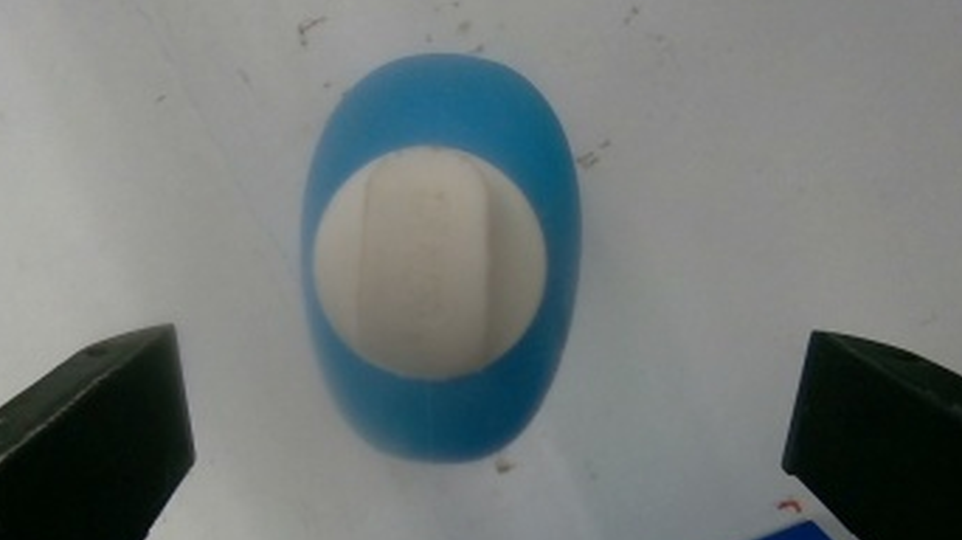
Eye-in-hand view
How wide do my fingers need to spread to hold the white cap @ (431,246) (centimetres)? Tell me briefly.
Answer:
A gripper closing on the white cap @ (431,246) needs an opening of about 3.2 cm.
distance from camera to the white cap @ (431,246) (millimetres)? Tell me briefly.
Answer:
The estimated depth of the white cap @ (431,246) from the camera is 82 mm.
